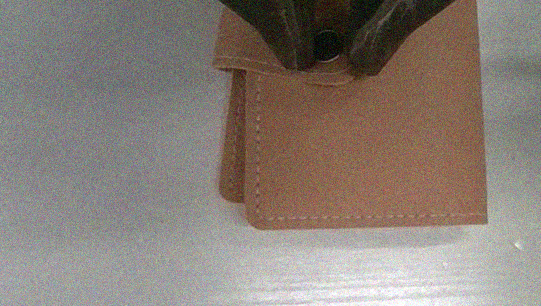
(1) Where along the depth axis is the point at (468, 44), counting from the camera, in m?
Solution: 0.158 m, roughly.
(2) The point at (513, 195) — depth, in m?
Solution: The depth is 0.166 m.
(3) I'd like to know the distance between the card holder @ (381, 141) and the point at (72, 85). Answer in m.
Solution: Best guess: 0.095 m.
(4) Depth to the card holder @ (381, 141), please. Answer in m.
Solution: The card holder @ (381, 141) sits about 0.150 m away.
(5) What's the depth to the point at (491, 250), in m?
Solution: Close to 0.162 m.
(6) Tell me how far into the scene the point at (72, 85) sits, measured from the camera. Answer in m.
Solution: The camera is 0.163 m from the point at (72, 85).
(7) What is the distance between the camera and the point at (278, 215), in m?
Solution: Approximately 0.147 m.
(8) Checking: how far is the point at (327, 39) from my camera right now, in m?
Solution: Its depth is about 0.147 m.
